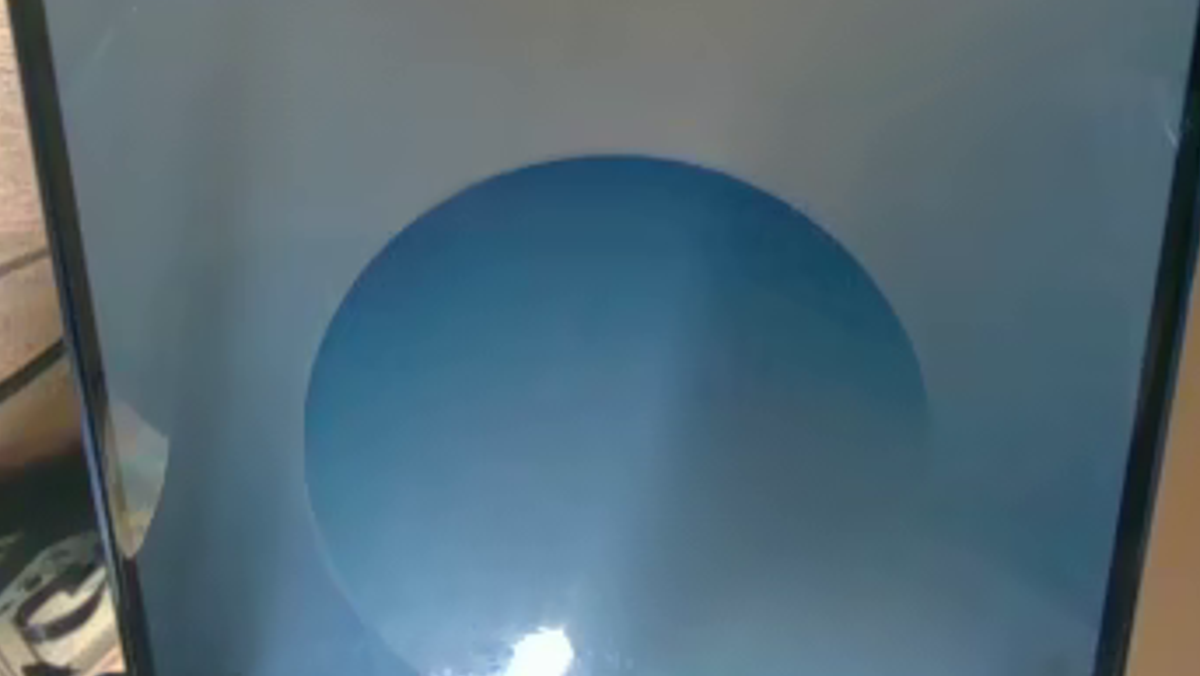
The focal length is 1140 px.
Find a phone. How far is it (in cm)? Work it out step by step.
Pixel: (620, 71)
Opposite edges: (75, 357), (1173, 357)
Apparent size = 1173 - 75 = 1098 px
Actual size: about 7.6 cm
Distance = focal length * actual size / apparent size = 1140 * 7.6 / 1098 = 7.9 cm
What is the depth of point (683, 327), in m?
0.079
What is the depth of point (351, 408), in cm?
8.0
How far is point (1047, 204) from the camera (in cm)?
7.5
